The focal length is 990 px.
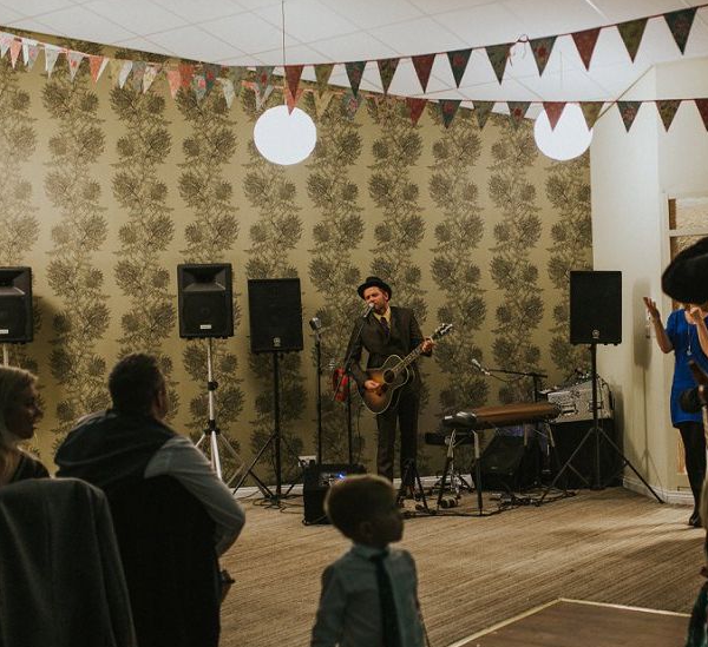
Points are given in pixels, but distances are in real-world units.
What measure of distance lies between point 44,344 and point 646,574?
4.47 metres

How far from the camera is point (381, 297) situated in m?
7.10

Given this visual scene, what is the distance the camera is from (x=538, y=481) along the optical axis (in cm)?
739

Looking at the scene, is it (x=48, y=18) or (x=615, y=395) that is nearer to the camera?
(x=48, y=18)

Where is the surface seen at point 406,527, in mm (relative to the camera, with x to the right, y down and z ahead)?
(315, 1226, 5912)

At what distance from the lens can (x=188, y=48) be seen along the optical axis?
6.83 metres

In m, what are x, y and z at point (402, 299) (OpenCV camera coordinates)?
(0.40, -0.19, 7.97)

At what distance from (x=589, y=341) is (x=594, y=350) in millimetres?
97

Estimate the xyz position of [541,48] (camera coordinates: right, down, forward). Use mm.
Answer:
(955, -1403, 5037)

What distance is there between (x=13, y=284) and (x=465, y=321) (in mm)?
3514

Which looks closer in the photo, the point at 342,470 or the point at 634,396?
the point at 342,470

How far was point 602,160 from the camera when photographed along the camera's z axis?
788cm

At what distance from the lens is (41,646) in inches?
77.6

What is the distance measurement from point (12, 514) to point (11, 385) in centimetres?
39

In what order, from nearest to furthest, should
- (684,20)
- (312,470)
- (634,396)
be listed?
1. (684,20)
2. (312,470)
3. (634,396)

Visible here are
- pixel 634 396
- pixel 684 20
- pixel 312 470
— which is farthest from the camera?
pixel 634 396

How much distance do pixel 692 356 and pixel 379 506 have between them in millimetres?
3918

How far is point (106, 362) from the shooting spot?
7.17 m

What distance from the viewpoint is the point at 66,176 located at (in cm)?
710

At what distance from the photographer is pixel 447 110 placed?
5.83 m

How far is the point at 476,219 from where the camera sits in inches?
319

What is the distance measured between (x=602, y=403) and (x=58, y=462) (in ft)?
18.4

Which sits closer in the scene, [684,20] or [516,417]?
[684,20]
